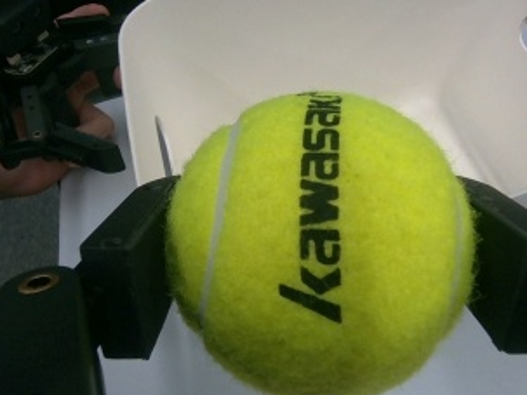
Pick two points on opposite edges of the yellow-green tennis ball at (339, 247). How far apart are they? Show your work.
Physical size ≈ 6.3 cm
Opposite edges: (169, 247), (473, 247)
Size in pixels = 473 - 169 = 304 px
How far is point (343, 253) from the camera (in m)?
0.065
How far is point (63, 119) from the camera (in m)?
0.287
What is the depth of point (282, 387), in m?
0.071
